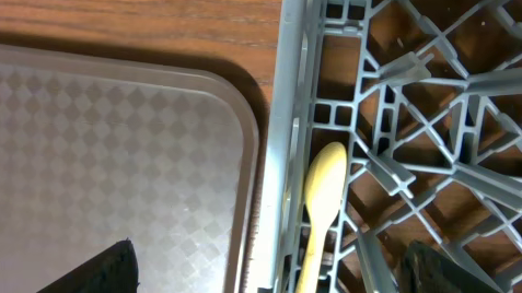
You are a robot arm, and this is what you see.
**whats the distance to the yellow spoon from the gripper fingers
(A) 72 mm
(B) 126 mm
(C) 222 mm**
(B) 126 mm

